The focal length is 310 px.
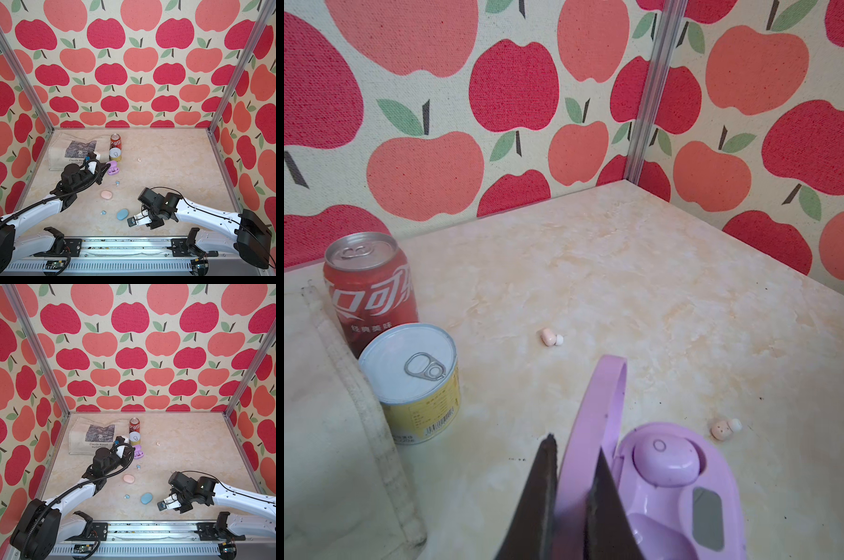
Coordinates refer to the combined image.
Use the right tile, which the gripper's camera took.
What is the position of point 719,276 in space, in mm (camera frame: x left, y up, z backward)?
(-268, 5, -534)

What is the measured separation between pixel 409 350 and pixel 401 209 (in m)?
0.314

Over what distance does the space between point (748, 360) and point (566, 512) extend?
1.336 feet

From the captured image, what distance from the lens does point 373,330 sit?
0.283 meters

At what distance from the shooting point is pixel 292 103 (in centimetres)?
36.4

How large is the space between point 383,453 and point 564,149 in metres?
0.607

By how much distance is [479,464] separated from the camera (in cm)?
26.7

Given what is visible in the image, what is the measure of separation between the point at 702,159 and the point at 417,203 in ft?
2.024

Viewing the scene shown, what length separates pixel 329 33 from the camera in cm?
35.6

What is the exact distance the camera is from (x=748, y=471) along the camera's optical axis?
0.294m

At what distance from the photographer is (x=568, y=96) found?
620mm

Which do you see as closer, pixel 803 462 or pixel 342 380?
pixel 342 380

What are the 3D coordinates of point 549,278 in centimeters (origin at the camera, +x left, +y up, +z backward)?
(2.2, 0.3, -46.7)

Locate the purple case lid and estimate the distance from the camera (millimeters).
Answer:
(600, 388), 95 millimeters

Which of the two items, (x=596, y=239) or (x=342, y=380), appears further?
(x=596, y=239)

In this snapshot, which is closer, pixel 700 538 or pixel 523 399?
pixel 700 538

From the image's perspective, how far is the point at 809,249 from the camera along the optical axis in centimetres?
61.8

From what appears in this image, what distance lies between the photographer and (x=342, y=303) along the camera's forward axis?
264 mm
